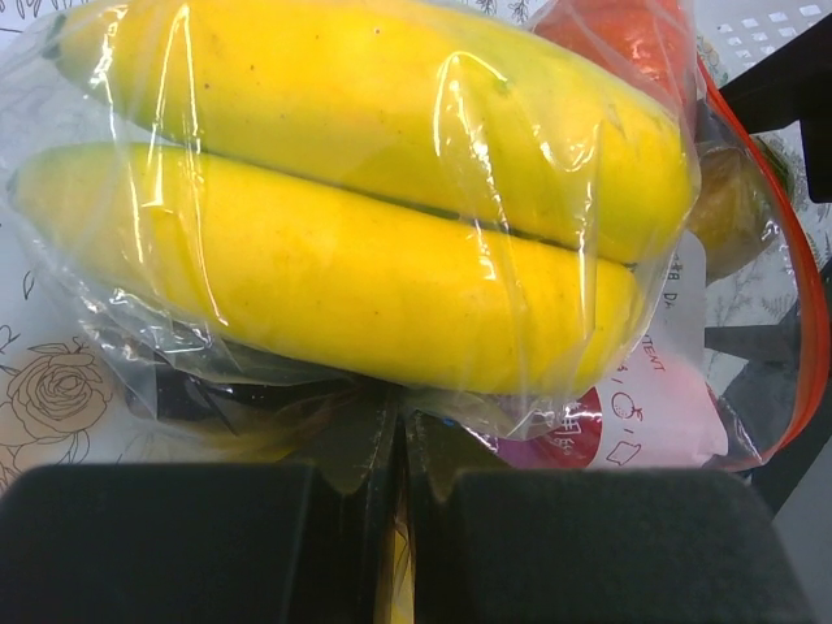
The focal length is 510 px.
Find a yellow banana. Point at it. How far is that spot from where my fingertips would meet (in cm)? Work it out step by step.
Where the fingertips would meet: pixel (401, 378), depth ≈ 14.9 cm
Yellow banana: pixel (302, 269), depth ≈ 9.2 cm
Ahead = object depth - fingertip depth = 9.2 - 14.9 = -5.7 cm
Right of the fingertips ≈ -1.7 cm
Down from the fingertips ≈ -2.6 cm
Distance = √(ahead² + right² + down²) = √((-5.7)² + (-1.7)² + (-2.6)²) = 6.5 cm
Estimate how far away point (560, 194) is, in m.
0.100
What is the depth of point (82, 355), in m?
0.159
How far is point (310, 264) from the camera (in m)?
0.091
